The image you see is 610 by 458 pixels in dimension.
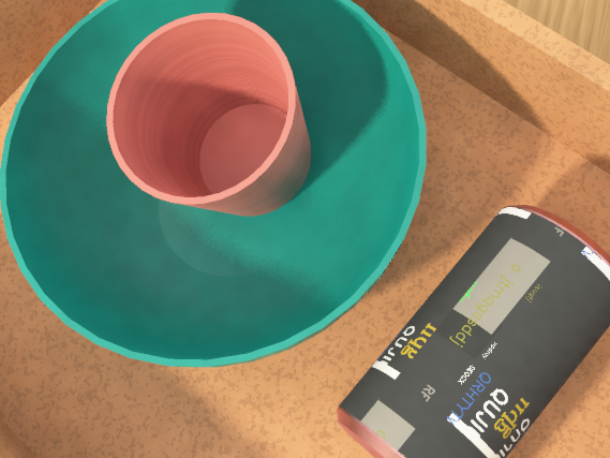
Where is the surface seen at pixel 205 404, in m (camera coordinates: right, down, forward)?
(-0.047, 0.084, 0.471)

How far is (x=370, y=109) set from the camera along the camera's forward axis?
478mm

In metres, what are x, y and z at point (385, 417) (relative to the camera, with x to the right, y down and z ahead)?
(0.032, 0.074, 0.394)

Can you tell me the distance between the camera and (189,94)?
0.478 metres

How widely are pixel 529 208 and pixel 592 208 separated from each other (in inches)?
2.79

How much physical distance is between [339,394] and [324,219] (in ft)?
0.280

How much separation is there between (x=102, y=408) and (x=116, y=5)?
19.5 cm

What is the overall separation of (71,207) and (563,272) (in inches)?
9.26

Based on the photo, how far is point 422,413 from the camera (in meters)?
0.391

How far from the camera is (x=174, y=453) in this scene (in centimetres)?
46.5

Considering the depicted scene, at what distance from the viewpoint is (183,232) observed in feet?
1.632

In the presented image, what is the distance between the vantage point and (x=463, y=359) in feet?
1.298

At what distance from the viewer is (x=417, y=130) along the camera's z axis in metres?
0.433

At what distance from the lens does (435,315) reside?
1.349 feet

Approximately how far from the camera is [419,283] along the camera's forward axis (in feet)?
1.563

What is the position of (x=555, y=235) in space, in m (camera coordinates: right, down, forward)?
(0.102, 0.003, 0.408)

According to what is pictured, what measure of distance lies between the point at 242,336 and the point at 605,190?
0.186m
